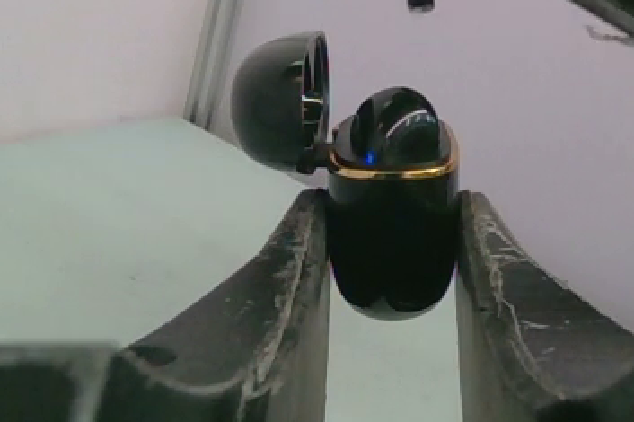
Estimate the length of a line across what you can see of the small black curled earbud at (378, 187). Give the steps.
Physical size ≈ 5.0 cm
Edges: (279, 40), (447, 287)
Size in pixels = √((447 − 279)² + (287 − 40)²) = 299 px
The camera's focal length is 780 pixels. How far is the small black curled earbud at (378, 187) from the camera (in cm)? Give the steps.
Distance from the camera = focal length × physical size ÷ size in pixels = 780 × 5.0 ÷ 299 = 13.0 cm
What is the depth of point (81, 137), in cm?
82.5
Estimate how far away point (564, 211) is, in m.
0.779
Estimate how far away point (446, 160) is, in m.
0.129
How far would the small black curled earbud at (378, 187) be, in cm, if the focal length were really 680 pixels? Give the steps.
Distance from the camera = focal length × physical size ÷ size in pixels = 680 × 5.0 ÷ 299 = 11.4 cm
